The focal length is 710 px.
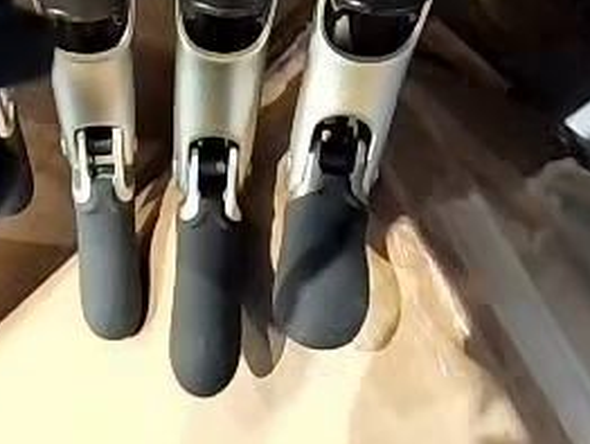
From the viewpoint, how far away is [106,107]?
0.445 feet

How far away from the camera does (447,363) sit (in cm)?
14.7

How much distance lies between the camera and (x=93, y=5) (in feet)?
0.40

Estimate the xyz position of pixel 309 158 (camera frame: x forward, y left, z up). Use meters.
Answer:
(0.129, -0.002, 0.011)

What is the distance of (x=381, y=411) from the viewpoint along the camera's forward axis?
0.15 meters

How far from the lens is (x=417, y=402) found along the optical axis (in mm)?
148

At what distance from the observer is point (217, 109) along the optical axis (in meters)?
0.13

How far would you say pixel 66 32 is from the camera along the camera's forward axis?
0.411 feet

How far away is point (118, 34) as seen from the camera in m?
0.13

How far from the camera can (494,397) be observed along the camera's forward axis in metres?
0.14
